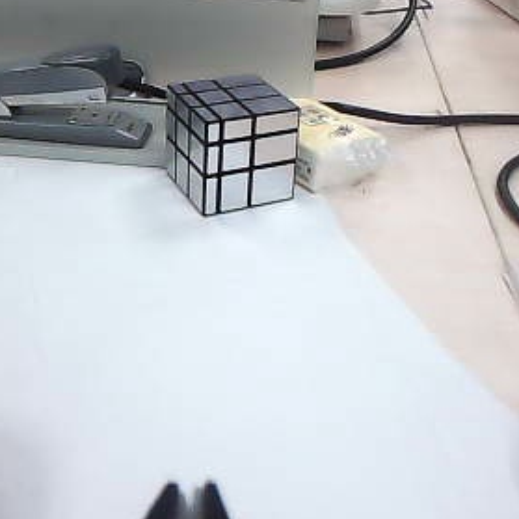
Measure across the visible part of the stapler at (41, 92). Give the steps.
True size ≈ 5.1 cm
Opposite edges: (39, 140), (44, 58)
Size in pixels = √((44 - 39)² + (140 - 58)²) = 82 px
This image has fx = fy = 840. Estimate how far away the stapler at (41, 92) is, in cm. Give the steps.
Depth = focal length · true size / size in pixels = 840 · 5.1 / 82 = 52.2 cm
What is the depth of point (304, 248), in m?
0.444
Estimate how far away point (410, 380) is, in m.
0.357
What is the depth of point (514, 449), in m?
0.326
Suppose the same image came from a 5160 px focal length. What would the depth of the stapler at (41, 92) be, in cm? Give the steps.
Depth = focal length · true size / size in pixels = 5160 · 5.1 / 82 = 320.9 cm
